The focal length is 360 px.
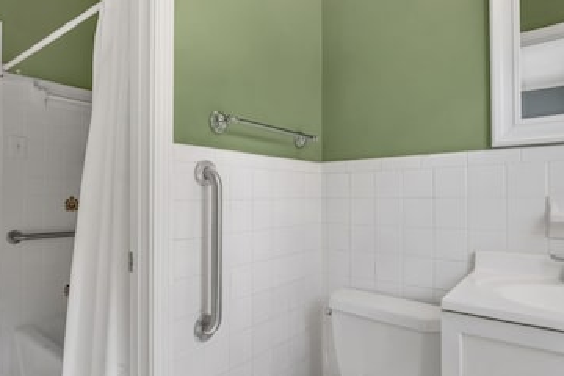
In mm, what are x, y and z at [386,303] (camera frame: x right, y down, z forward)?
(373, 418, 1329)

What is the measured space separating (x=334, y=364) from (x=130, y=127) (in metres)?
1.17

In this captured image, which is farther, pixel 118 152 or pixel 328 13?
pixel 328 13

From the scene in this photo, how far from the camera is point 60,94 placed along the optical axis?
2.33m

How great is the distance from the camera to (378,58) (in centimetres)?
162

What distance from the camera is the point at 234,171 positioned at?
4.26 feet

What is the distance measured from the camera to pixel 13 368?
6.82 ft

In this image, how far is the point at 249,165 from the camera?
137cm

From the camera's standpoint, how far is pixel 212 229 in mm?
1133

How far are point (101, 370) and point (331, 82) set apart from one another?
1508 millimetres

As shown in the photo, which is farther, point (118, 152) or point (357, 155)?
point (357, 155)

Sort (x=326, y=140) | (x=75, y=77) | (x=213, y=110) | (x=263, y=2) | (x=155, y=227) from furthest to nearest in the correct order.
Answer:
(x=75, y=77) → (x=326, y=140) → (x=263, y=2) → (x=213, y=110) → (x=155, y=227)

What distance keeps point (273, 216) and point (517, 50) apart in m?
1.05

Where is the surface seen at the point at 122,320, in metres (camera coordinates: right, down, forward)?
(-0.51, 0.42, 1.12)

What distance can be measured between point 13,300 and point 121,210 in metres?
1.57

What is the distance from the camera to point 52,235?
89.8 inches

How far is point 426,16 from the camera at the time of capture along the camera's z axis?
150 centimetres

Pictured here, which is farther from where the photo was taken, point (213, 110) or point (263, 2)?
point (263, 2)

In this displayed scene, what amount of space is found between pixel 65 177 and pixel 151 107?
169 centimetres

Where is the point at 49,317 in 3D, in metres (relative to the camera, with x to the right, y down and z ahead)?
(-1.49, 0.82, 2.24)

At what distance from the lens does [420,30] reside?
151cm

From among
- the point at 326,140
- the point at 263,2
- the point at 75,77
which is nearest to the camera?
the point at 263,2

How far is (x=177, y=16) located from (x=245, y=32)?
315mm
